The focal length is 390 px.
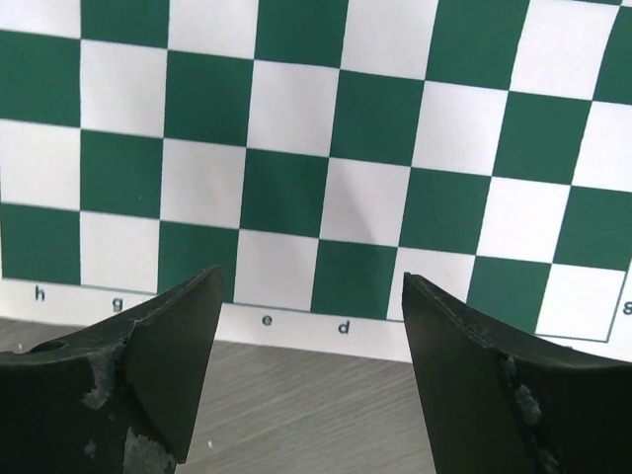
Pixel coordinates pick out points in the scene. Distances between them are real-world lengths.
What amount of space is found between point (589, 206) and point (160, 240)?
0.200 metres

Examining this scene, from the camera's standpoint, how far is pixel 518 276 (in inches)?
7.21

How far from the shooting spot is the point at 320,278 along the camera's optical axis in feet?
0.603

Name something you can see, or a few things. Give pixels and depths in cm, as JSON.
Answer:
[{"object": "board", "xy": [296, 188], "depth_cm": 17.6}]

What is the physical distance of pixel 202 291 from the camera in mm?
129

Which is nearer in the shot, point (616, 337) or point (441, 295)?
point (441, 295)

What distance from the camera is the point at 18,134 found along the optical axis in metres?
0.172

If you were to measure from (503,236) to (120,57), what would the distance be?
189 millimetres

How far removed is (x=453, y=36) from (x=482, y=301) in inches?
4.76

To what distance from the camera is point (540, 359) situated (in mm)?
68

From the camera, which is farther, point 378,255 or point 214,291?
point 378,255

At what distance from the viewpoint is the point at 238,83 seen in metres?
0.167

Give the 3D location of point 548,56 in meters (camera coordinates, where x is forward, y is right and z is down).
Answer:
(0.165, 0.100, -0.078)

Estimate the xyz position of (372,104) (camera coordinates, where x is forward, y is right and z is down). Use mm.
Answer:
(169, 24, -58)

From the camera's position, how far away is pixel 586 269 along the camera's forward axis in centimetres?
18.2

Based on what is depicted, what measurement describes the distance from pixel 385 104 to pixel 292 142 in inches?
1.73

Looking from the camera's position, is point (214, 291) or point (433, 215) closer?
point (214, 291)

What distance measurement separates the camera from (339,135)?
0.563 feet
